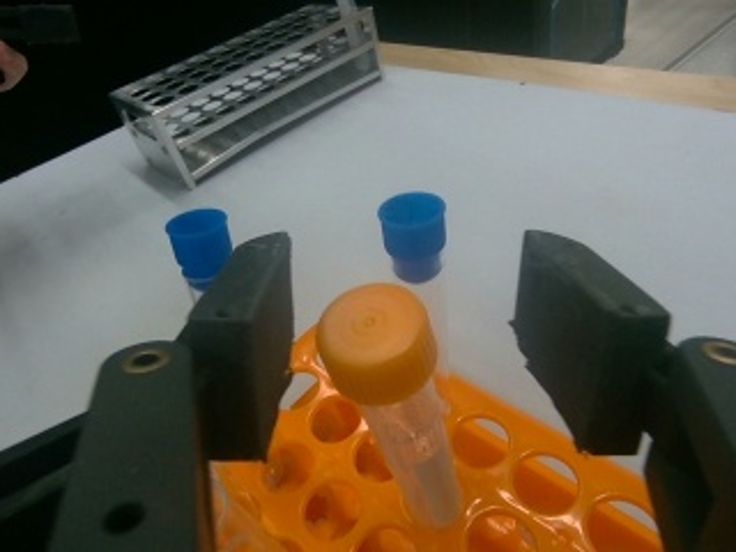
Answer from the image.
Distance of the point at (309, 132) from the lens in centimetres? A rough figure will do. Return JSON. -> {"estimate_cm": 47}
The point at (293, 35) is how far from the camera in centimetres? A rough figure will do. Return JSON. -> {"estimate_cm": 48}
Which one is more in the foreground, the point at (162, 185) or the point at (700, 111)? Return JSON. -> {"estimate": "point at (700, 111)"}
